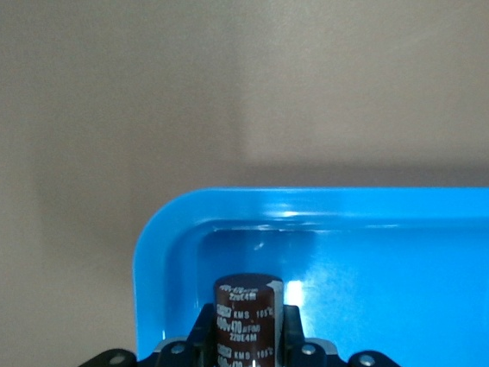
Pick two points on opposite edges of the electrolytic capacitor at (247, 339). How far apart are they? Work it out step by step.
Actual span ~ 2.6 cm
Opposite edges: (216, 339), (280, 339)
Apparent span = 280 - 216 = 64 px
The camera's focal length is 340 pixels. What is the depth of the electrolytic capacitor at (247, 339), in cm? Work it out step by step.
Depth = focal length * actual span / apparent span = 340 * 2.6 / 64 = 13.8 cm
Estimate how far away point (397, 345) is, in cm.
18.9
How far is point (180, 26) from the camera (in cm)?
15.5
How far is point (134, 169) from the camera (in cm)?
16.2
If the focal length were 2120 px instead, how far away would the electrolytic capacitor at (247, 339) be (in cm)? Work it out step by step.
Depth = focal length * actual span / apparent span = 2120 * 2.6 / 64 = 86.1 cm
